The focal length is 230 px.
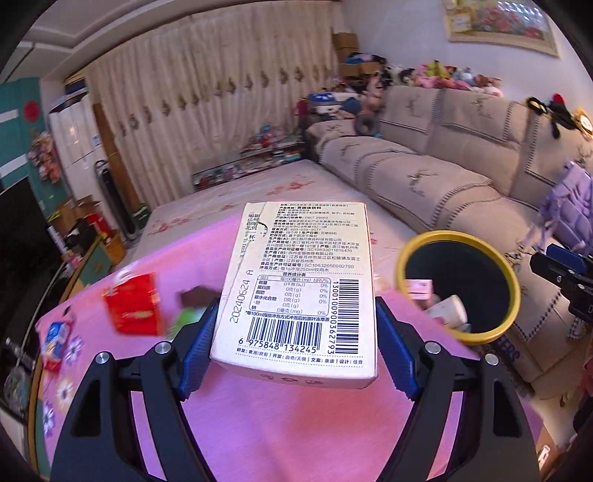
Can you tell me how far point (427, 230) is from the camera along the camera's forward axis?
36.16 inches

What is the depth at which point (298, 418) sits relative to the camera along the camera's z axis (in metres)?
0.151

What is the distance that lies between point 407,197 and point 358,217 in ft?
3.414

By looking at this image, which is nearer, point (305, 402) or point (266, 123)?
point (305, 402)

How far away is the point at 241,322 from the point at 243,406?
0.130m

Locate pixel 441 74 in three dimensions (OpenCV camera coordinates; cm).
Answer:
(111.3, -128.8, 108.6)

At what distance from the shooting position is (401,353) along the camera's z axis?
72 mm

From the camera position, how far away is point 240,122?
2301 millimetres

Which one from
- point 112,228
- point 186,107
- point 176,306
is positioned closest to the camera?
point 176,306

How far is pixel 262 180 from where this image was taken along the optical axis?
6.593 feet

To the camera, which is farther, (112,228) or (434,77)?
(112,228)

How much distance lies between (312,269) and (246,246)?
4.1cm

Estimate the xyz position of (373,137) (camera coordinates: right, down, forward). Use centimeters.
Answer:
(68.7, -94.2, 176.4)

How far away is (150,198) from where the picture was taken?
228.4 centimetres

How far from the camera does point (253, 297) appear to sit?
0.106 metres

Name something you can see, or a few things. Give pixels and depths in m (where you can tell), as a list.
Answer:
- yellow-rimmed bin (513, 286)
- cream barcode-printed carton (297, 286): 0.108 m

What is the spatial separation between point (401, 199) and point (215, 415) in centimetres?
116.5

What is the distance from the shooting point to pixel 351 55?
1821 millimetres
